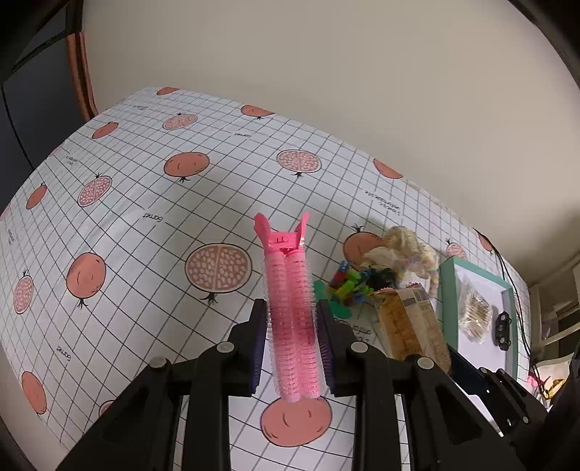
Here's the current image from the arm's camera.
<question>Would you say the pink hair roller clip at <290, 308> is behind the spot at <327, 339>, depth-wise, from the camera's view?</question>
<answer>yes</answer>
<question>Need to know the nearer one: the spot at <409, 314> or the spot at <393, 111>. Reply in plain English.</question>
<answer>The spot at <409, 314> is nearer the lens.</answer>
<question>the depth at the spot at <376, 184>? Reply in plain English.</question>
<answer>Roughly 13.7 inches.</answer>
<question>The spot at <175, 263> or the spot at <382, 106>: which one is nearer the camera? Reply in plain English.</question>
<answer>That would be the spot at <175, 263>.</answer>
